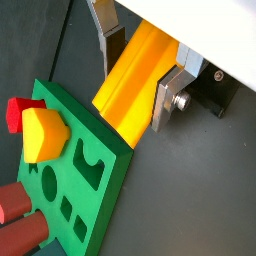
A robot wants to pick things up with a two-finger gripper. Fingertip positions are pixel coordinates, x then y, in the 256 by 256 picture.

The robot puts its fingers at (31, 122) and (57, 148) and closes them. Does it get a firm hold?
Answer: No

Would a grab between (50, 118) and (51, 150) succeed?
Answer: No

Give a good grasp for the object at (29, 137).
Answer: [[49, 100], [52, 167]]

